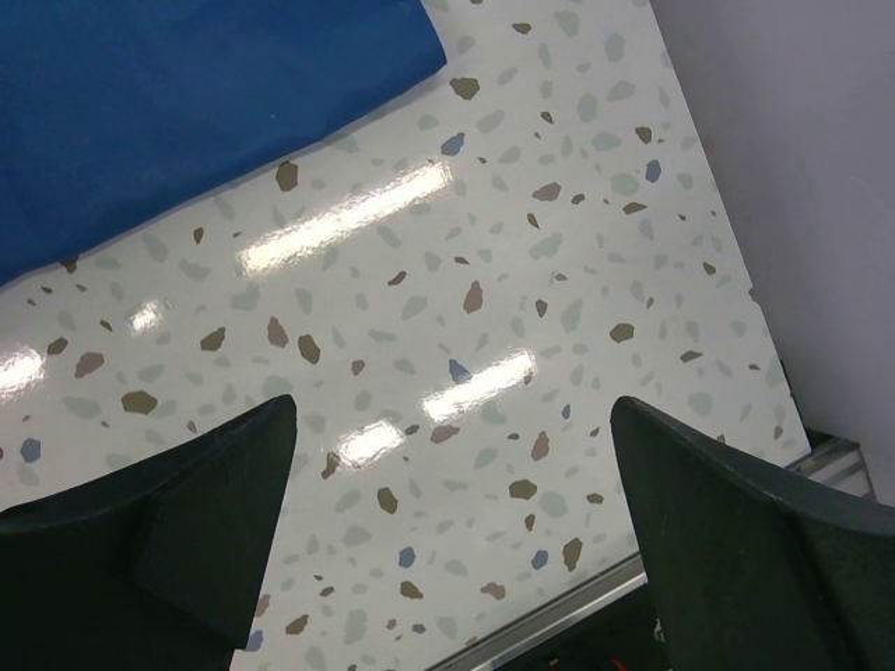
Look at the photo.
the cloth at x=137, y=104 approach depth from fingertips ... 23 centimetres
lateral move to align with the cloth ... 19 centimetres to the left
